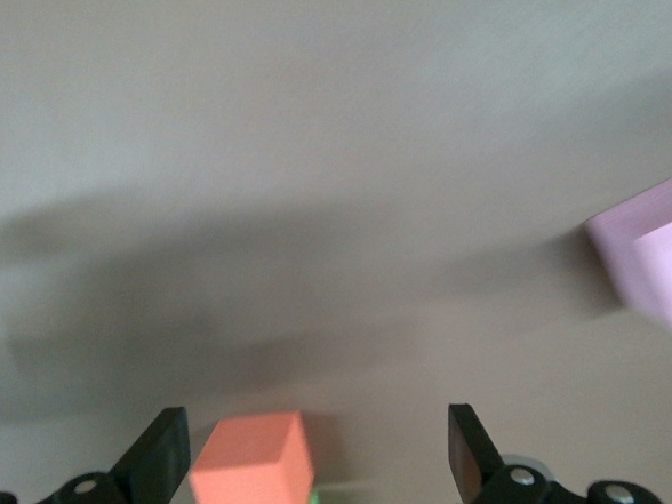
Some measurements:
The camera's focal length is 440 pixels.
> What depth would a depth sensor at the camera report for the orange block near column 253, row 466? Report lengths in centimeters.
27.5
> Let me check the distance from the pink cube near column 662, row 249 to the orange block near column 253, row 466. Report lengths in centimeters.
26.2
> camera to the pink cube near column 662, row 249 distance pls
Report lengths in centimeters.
21.8
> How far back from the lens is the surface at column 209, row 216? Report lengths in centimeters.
30.7
